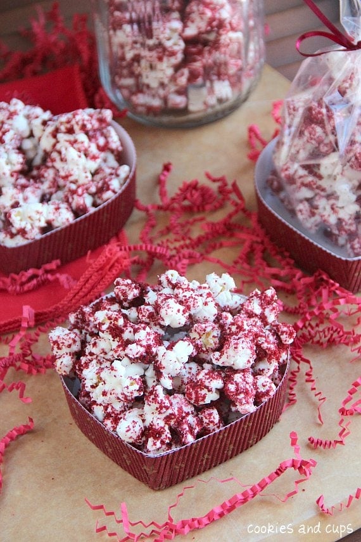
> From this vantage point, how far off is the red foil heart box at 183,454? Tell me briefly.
Looking through the camera, the red foil heart box at 183,454 is about 47.9 cm away.
